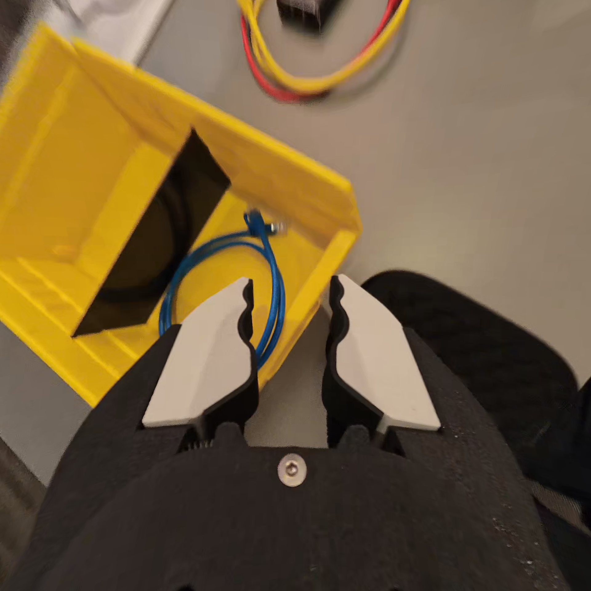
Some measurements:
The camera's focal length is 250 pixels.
Distance of the spot at (x=550, y=358) from camera < 12 centimeters? Write 1 for yes and 0 for no. Answer: 0
Relative to the camera, is the spot at (x=73, y=54) farther off than the yellow bin seen at (x=271, y=166)? Write 1 for yes and 0 for no. Answer: 1
does the spot at (x=413, y=404) exceed 3 centimeters in distance from the camera
Write 1 for yes and 0 for no. Answer: 1
Is the spot at (x=266, y=121) less than 60 centimeters out from the lens? Write 1 for yes and 0 for no. Answer: 1
Which is farther away in this picture, the spot at (x=504, y=309) or the spot at (x=349, y=385)? Reply in plain English. Answer: The spot at (x=504, y=309), I'd say.
Check whether the distance from the camera to the spot at (x=421, y=102) is below 16 centimeters. Write 1 for yes and 0 for no. Answer: 0
How far off is the yellow bin seen at (x=271, y=166) from the spot at (x=266, y=121)? I need it in cm. Reply in plain English. Answer: My estimate is 13 centimeters.
Calculate the distance from the spot at (x=413, y=404) to the spot at (x=421, y=102). I need it in cm. Reply in plain English. Answer: My estimate is 28 centimeters.
